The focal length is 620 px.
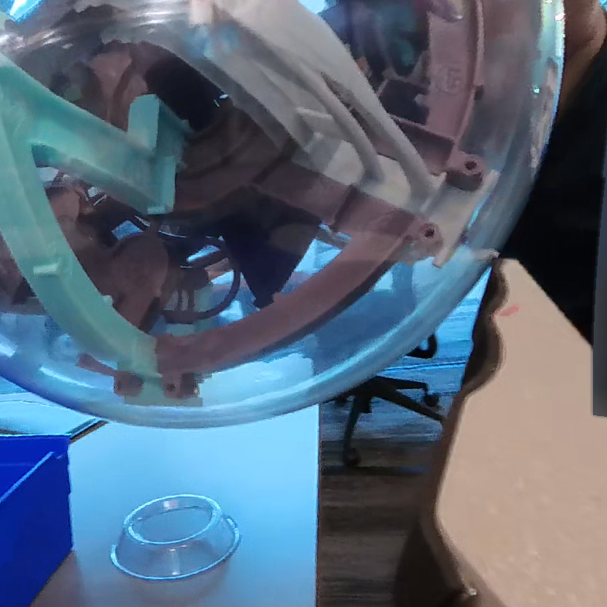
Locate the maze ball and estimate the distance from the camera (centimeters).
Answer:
[168, 50], 9.0 centimeters

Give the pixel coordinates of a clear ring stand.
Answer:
(175, 548)

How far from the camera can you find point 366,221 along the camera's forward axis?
111mm

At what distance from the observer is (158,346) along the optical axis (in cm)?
11.0

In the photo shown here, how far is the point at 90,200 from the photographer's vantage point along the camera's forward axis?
0.10 m

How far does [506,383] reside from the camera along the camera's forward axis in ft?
0.32

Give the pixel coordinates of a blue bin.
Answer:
[8,508]

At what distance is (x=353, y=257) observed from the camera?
0.371 ft

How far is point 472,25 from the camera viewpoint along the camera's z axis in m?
0.11

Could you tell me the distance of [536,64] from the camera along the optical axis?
11.5 centimetres
